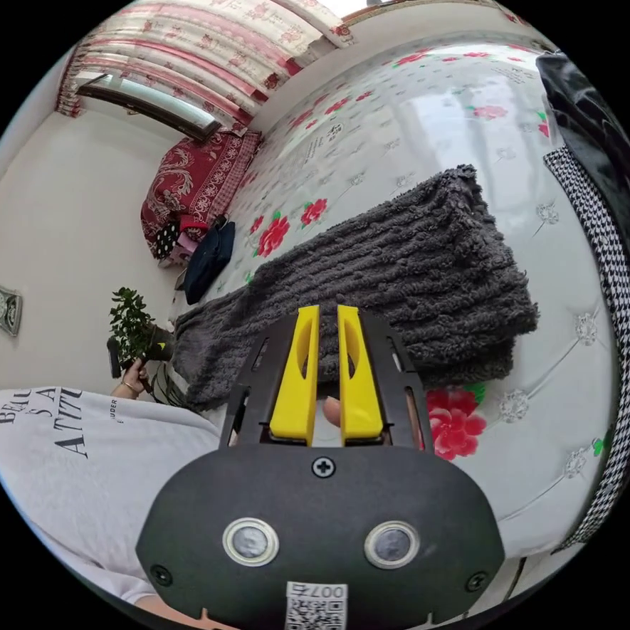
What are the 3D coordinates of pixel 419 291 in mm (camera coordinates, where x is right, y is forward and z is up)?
(114, 201, 26)

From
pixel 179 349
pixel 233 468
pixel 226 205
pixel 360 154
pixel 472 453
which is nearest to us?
pixel 233 468

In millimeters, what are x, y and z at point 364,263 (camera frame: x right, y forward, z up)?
(68, 265, 71)

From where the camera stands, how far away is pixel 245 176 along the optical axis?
4.090 feet

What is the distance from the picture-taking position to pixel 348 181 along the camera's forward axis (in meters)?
0.40

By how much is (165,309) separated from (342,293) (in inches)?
68.63

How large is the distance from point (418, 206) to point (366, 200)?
0.456ft

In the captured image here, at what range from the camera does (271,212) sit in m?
0.64

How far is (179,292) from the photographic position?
1.38m

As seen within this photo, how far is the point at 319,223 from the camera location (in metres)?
0.43

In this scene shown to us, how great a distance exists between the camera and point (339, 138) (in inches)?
20.26

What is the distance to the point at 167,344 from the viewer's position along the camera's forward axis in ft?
3.33

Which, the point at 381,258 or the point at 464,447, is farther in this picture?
the point at 381,258

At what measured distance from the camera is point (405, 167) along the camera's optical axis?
0.30m

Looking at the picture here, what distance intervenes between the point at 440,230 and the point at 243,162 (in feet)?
5.79

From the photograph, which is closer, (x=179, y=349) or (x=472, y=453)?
(x=472, y=453)

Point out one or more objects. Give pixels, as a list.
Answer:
- houndstooth cloth (613, 277)

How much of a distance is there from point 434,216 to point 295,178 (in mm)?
585
